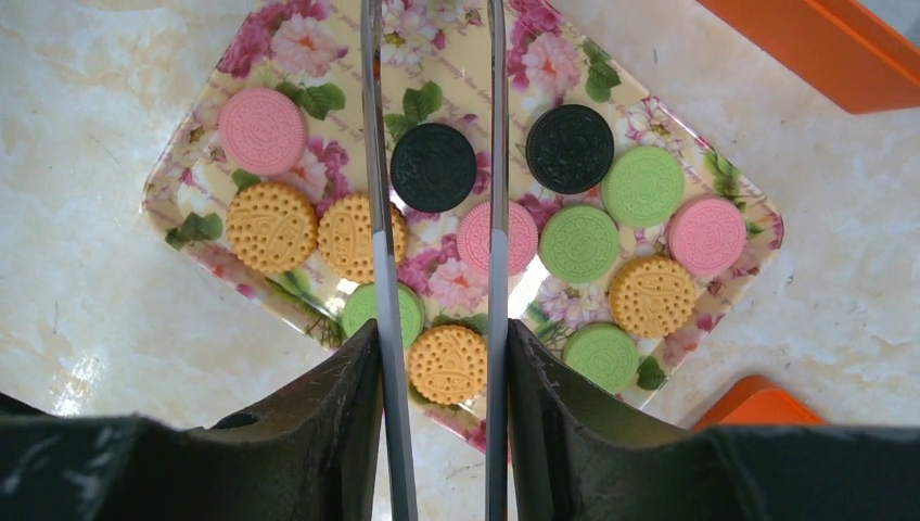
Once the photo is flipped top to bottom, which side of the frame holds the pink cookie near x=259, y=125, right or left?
left
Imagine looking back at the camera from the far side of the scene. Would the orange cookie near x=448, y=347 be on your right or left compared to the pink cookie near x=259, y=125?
left
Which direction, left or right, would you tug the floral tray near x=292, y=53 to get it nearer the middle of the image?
right
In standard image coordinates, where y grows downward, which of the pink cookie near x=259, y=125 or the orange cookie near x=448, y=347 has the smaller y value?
the pink cookie
